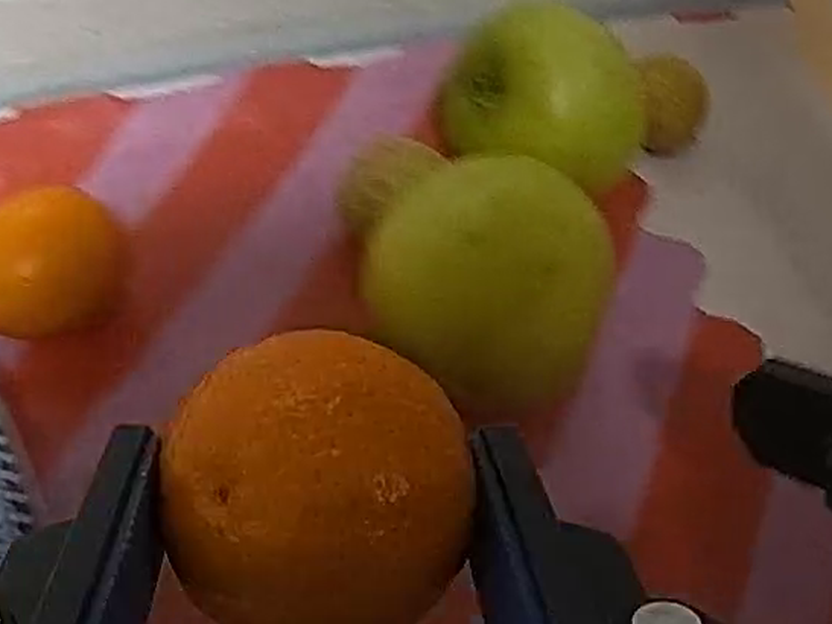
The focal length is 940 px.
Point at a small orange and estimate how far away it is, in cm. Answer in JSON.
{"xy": [320, 486], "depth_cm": 10.1}
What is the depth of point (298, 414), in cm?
10.5
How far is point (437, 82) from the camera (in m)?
0.252
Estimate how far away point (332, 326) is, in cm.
20.2
